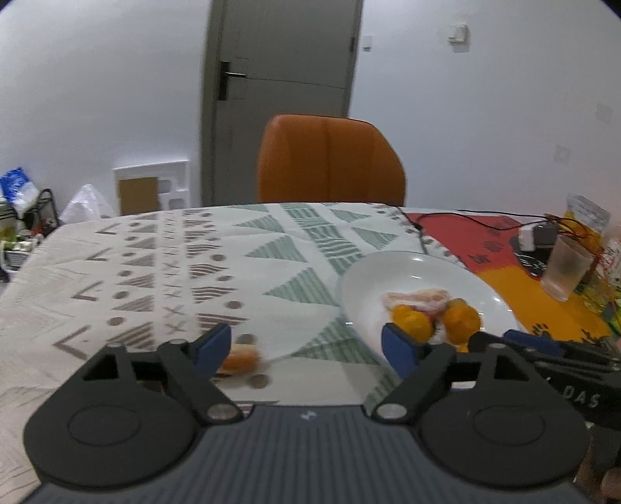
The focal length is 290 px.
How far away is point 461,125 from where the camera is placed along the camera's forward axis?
897mm

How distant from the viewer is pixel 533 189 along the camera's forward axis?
2.177 feet

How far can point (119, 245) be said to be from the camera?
0.36 meters

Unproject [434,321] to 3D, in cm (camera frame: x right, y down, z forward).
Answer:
(13.4, 6.7, 28.2)

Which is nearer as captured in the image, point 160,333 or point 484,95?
point 160,333

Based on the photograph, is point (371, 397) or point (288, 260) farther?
point (288, 260)

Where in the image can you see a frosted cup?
(567, 267)

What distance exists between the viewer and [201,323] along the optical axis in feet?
0.85

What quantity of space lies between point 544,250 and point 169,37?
5.973 ft

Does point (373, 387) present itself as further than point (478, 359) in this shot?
Yes

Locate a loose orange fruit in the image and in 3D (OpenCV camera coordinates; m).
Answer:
[241, 358], at (-0.054, 0.081, 0.221)

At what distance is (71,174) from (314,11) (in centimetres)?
171.6

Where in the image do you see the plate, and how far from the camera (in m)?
(388,271), 0.335 m

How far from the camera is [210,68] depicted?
4.090 feet

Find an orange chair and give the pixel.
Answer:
[330, 159]

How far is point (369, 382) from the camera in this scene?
22.9cm

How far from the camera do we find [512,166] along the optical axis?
0.73m

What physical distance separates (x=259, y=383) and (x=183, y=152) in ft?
5.13

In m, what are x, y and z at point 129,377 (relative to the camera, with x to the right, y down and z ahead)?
(-0.052, 0.035, 0.067)

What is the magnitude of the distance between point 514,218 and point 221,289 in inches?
34.10

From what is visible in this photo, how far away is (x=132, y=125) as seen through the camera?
1.25 metres
